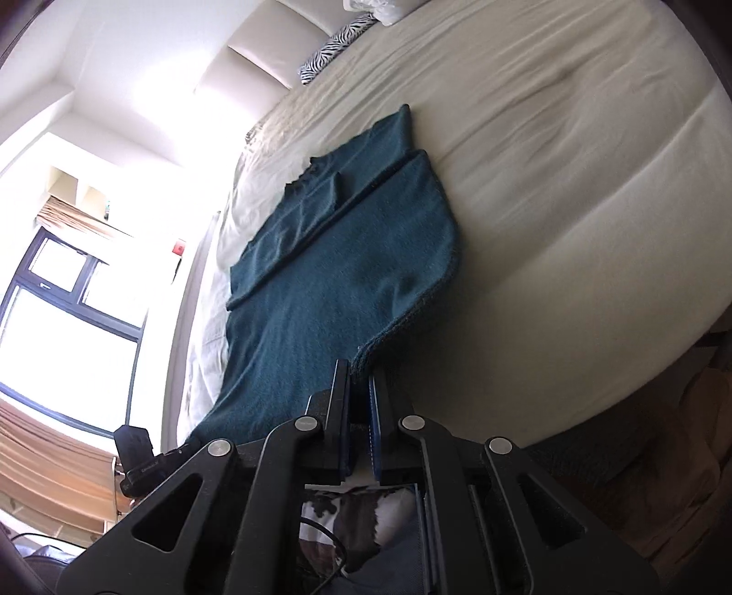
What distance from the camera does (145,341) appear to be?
1849 millimetres

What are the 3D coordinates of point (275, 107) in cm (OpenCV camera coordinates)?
(-59.0, -127.9, 157.0)

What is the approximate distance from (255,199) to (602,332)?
92.7 centimetres

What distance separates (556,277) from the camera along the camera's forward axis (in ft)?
0.581

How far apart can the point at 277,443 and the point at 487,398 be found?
0.554 ft

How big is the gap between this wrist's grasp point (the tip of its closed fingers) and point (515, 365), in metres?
0.122

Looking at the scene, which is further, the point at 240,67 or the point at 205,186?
the point at 205,186

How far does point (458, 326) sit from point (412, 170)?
21.5 cm

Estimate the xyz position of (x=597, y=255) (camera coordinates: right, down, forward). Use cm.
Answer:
(17.7, -2.9, 15.5)

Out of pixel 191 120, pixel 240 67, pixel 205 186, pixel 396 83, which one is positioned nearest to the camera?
pixel 396 83

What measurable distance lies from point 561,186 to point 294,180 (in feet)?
1.898

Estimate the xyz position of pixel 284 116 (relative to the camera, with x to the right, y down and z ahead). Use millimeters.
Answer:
(-411, -959, 1265)

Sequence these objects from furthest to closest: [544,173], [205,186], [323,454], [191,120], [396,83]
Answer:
[205,186] > [191,120] > [396,83] > [544,173] > [323,454]

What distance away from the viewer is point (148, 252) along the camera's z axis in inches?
82.08

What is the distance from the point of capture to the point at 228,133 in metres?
1.830

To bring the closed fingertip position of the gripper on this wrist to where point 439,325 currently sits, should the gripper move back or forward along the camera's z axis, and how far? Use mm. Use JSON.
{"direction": "forward", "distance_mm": 109}

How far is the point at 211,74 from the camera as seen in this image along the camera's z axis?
1318 mm

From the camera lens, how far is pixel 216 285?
76.3cm

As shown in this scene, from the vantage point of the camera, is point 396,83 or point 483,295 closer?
point 483,295

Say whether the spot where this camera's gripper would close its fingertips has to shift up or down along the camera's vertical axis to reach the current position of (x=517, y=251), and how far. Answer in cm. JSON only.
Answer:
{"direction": "up", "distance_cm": 7.2}

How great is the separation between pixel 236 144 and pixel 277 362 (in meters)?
2.239

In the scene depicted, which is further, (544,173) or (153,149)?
(153,149)

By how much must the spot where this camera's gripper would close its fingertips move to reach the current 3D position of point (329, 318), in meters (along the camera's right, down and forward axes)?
(-0.040, -0.007, 0.213)

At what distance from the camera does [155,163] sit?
177.8cm

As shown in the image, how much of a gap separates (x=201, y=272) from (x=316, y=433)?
2.047 m

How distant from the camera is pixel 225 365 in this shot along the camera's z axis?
1.689 ft

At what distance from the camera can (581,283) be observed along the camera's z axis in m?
0.161
